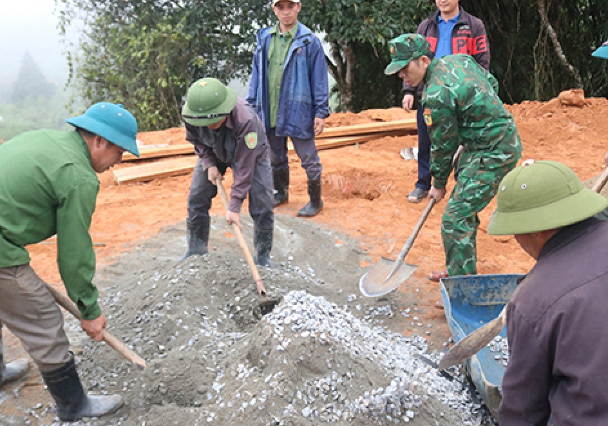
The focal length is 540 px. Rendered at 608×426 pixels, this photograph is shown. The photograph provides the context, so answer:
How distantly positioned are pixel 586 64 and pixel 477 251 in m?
7.24

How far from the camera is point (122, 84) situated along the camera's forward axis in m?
9.91

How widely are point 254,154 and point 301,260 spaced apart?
3.80 ft

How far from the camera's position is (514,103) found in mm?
10248

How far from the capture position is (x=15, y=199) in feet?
8.07

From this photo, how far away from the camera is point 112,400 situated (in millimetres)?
2934

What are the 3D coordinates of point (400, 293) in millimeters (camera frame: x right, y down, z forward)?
(723, 603, 4032)

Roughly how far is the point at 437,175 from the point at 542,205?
89.7 inches

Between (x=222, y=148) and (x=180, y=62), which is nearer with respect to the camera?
(x=222, y=148)

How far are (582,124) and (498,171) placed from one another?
5146mm

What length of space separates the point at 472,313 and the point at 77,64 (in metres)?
9.25

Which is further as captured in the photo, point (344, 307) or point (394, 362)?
point (344, 307)

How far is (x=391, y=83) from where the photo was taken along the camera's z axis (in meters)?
10.7

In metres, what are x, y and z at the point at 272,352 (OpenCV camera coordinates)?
(-0.16, 0.70, 2.73)

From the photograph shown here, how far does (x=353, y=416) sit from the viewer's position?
95.5 inches

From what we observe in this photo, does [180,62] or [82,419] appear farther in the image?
[180,62]

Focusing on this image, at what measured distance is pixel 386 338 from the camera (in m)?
3.42

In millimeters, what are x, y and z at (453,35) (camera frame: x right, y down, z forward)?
(1370, -1625, 4883)

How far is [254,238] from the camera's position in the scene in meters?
4.51

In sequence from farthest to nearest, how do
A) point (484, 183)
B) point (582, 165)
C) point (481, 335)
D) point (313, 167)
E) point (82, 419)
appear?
1. point (582, 165)
2. point (313, 167)
3. point (484, 183)
4. point (82, 419)
5. point (481, 335)

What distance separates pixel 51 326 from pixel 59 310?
98mm

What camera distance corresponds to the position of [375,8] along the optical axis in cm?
829

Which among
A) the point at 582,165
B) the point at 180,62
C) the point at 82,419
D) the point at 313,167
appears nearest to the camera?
the point at 82,419
